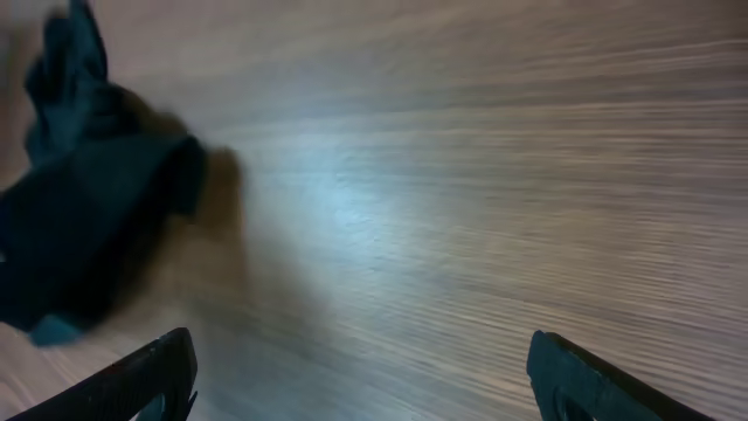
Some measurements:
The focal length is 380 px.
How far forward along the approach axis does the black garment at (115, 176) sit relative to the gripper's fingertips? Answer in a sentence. The approach depth from the fingertips to the black garment is about 23.7 cm.
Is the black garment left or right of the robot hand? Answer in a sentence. To line up with the black garment, the gripper must shift left.
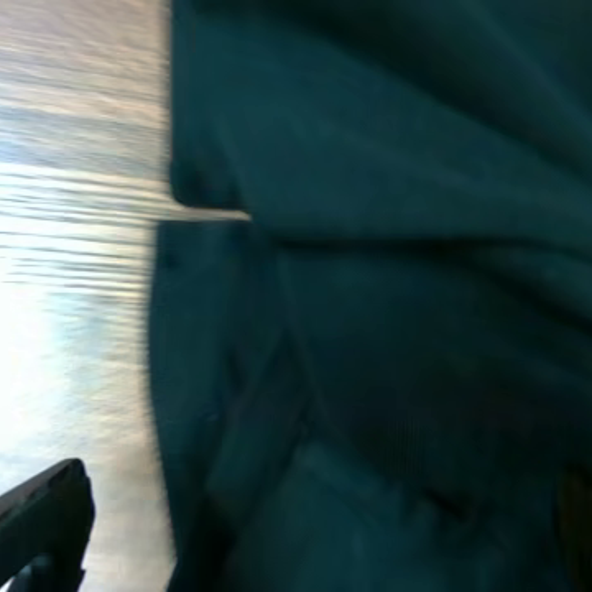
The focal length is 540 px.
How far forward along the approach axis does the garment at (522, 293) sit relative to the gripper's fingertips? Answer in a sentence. The approach depth from the fingertips to the garment is about 7.6 cm.
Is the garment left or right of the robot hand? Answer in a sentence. To line up with the garment, the gripper must shift right.
